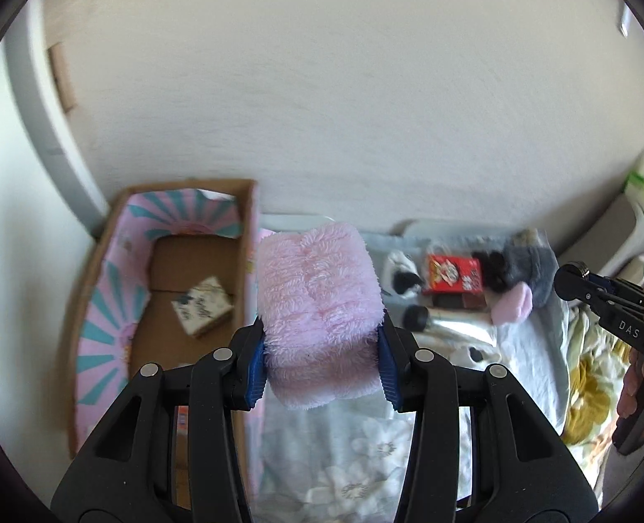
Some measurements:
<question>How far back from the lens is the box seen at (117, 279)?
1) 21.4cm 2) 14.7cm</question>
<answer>1)</answer>
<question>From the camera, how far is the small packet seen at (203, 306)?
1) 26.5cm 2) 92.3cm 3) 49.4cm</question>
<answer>1)</answer>
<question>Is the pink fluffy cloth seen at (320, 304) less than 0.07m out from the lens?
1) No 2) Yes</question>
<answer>1)</answer>
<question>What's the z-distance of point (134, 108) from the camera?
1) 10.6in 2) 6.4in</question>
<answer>2)</answer>
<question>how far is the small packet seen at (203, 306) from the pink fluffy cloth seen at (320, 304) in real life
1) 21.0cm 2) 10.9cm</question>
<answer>1)</answer>
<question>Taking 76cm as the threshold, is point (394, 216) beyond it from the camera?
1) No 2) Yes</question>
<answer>1)</answer>
